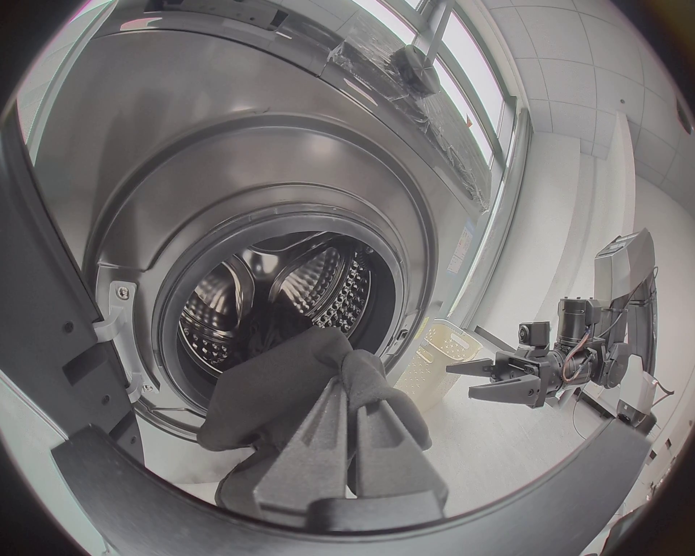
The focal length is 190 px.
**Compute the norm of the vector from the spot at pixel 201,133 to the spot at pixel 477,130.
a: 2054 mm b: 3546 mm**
a

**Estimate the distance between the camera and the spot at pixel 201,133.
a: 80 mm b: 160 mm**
a

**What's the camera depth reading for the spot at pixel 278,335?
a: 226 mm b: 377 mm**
b

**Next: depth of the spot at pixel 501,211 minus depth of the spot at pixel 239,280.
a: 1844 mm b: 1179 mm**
b

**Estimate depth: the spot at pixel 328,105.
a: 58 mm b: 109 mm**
b

